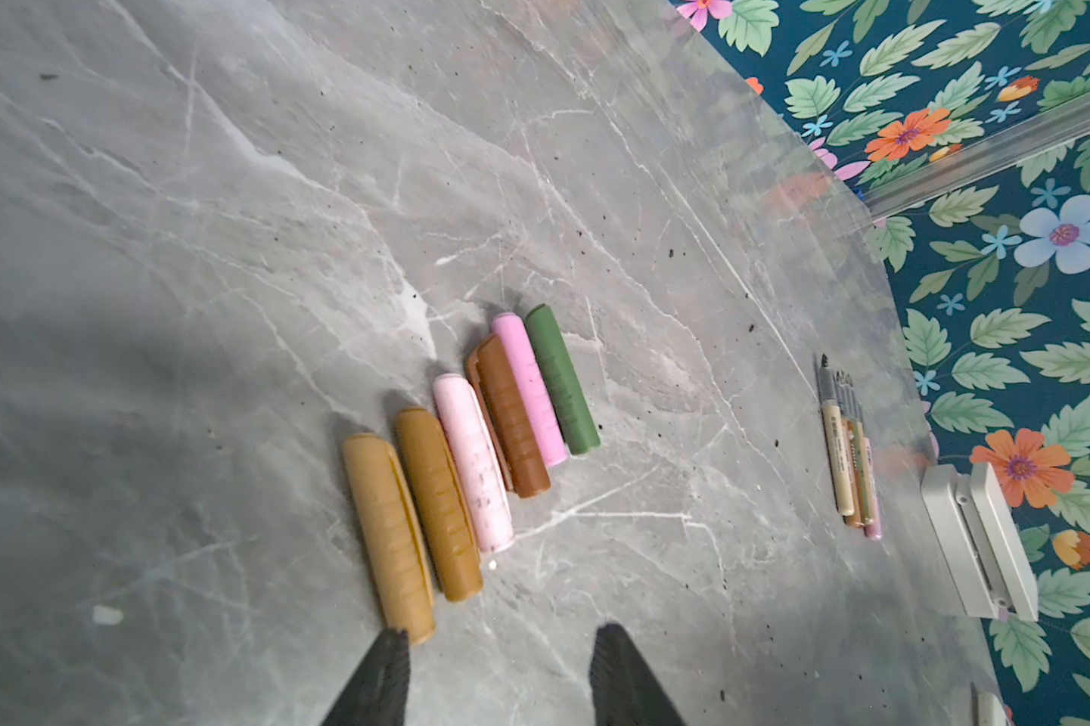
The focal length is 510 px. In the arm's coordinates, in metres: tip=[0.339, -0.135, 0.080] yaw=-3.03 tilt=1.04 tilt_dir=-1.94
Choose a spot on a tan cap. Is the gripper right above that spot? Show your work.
Tan cap: pixel (389, 535)
Where the gripper would land: (347, 641)
Error right in the image ≈ 0.004 m
Error up in the image ≈ 0.026 m
Image right, in the arm's axes = (cos(yaw), sin(yaw)) = (cos(-3.03), sin(-3.03)) = (-0.994, -0.111)
Image up, in the arm's axes = (-sin(yaw), cos(yaw)) = (0.111, -0.994)
Move = error right × image right + error up × image up = 0.004 × (-0.994, -0.111) + 0.026 × (0.111, -0.994) = (-0.001, -0.026) m
New position = tip + move = (0.339, -0.135) + (-0.001, -0.026) = (0.338, -0.161) m
Distance to move = √((-0.001)² + (-0.026)²) = 0.026 m
Lined up (within 0.02 m)? 0.026 ≥ 0.02, so no
